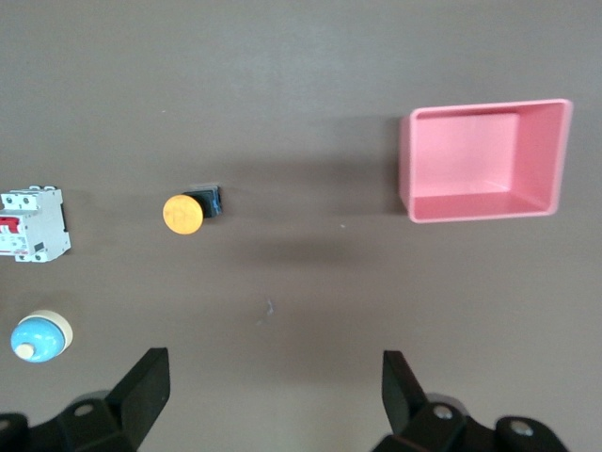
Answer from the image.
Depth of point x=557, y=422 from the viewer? 52.0 cm
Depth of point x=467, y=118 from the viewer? 39.6 cm
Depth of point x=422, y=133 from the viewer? 40.1 cm
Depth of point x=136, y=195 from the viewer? 42.3 cm
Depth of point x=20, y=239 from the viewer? 37.2 cm
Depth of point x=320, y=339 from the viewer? 47.9 cm
